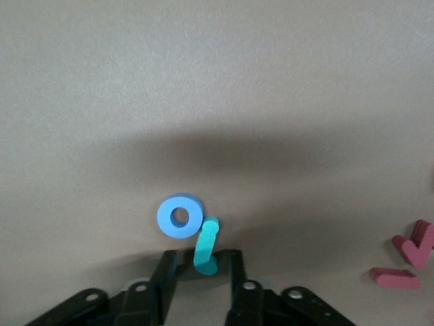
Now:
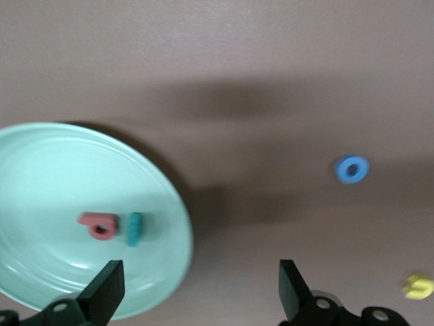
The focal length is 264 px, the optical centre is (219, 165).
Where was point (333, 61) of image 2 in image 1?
[87, 57]
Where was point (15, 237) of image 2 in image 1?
out of view
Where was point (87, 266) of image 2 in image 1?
out of view
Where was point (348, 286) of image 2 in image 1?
out of view
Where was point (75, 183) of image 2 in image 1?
out of view
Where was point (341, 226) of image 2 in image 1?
[185, 301]
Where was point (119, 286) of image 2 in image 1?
on the gripper
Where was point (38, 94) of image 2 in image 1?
out of view
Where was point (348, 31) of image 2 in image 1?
[95, 13]
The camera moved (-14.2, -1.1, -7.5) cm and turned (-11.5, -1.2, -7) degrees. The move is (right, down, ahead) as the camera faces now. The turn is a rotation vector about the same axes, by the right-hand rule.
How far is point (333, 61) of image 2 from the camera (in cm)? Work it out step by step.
Same point in image 1: (87, 57)
Lens distortion: small
With the camera's turn undone = (87, 57) rotated by (11.5, 1.2, 7) degrees = (98, -27)
Parallax in x = 98 − 333 = -235 px
Pixels from centre = 98 − 219 = -121 px
Depth = (focal length × move right − pixels from centre × move ahead) / parallax = (264 × (-14.2) − (-121) × (-7.5)) / (-235) = (-3748.8 − 907.5) / (-235) = -4656.3 / (-235) = 19.8 cm
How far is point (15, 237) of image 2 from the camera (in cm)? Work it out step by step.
Same point in image 1: out of view, so can't triangulate
Depth by eye ≈ 24.0 cm
